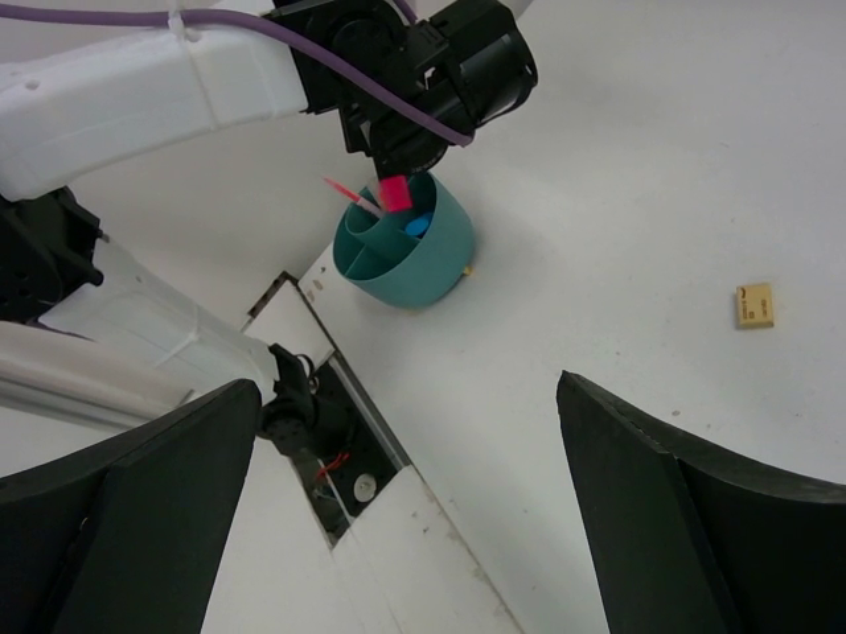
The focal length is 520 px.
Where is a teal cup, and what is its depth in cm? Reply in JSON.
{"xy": [406, 271], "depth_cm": 53.2}
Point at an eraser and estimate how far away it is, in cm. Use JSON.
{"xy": [756, 313], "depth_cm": 39.0}
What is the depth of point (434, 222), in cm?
52.1
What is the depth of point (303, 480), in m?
0.618
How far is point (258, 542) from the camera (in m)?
0.622
